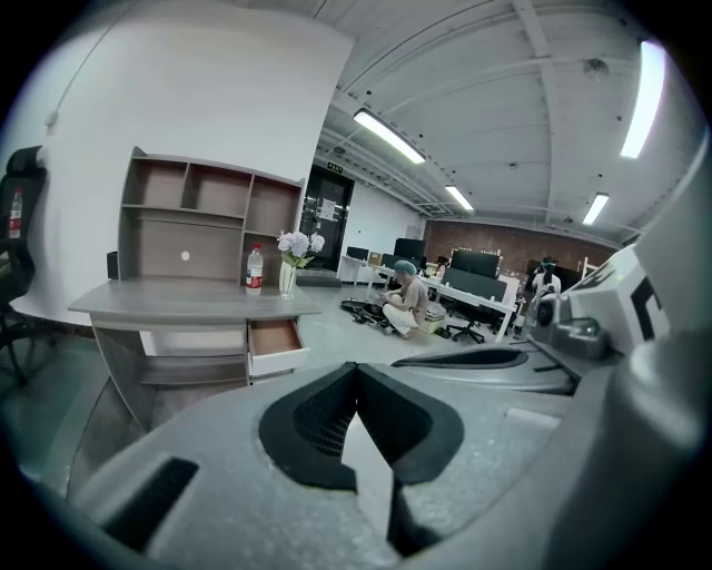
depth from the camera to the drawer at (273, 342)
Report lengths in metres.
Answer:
Around 0.60 metres.
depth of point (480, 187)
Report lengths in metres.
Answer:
Around 2.82 metres.
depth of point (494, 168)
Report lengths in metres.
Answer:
Around 2.03 metres.
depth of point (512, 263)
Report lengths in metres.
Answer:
Around 3.49 metres.
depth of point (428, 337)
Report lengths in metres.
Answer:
Around 2.19 metres.
